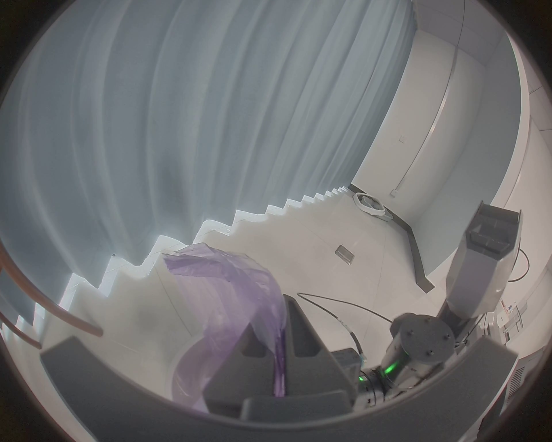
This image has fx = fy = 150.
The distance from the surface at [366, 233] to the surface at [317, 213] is 48.4 centimeters.
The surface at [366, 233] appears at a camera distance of 116.0 centimeters.
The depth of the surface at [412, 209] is 156.0 centimeters.
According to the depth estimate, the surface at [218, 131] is 42.2 centimeters from the camera.
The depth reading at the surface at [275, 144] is 58.5 centimeters.
